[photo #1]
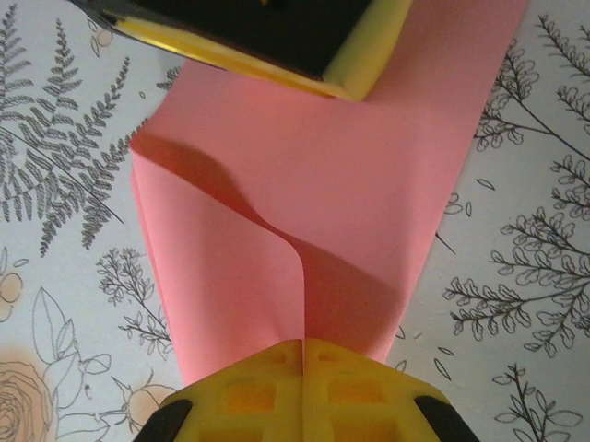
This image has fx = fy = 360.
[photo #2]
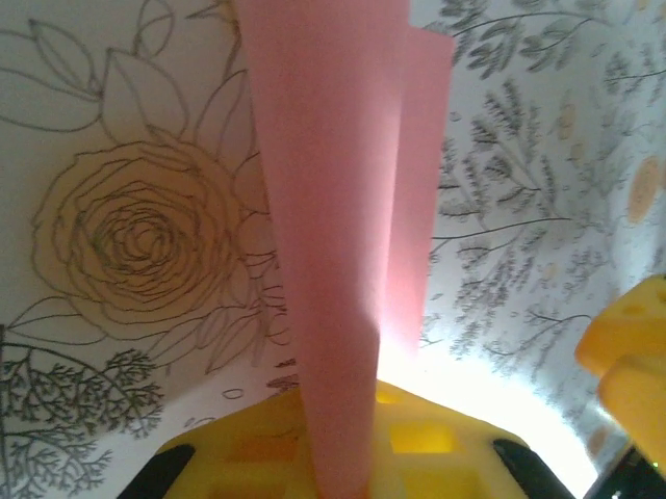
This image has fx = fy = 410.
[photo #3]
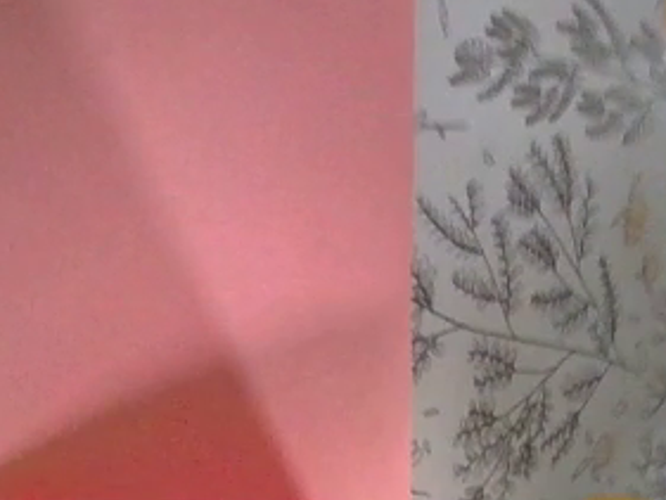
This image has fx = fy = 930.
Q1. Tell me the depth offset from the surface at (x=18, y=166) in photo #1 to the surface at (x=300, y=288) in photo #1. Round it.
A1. That's about -4 cm.

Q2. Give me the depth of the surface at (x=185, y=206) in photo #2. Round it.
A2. 9 cm or so.

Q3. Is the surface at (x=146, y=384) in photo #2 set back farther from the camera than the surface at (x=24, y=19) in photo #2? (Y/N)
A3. Y.

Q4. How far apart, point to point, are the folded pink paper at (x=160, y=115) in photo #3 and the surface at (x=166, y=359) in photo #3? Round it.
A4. Somewhere around 4 cm.

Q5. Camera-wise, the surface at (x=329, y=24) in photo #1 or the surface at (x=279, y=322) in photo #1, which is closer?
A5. The surface at (x=329, y=24) in photo #1 is in front.

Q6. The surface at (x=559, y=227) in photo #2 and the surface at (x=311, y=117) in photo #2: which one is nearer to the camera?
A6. Closer: the surface at (x=311, y=117) in photo #2

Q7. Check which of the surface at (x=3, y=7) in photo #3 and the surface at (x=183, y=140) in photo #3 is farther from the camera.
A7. Farther: the surface at (x=183, y=140) in photo #3

